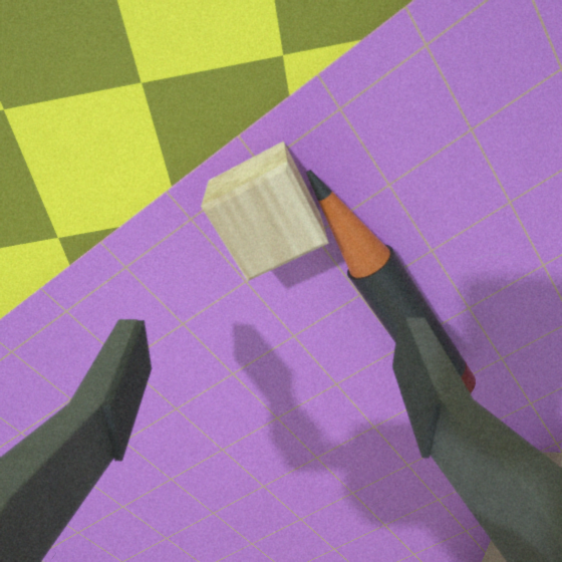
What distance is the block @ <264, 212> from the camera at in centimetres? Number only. 13.0
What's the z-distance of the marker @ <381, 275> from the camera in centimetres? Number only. 15.1
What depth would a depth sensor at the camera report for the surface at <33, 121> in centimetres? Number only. 14.4
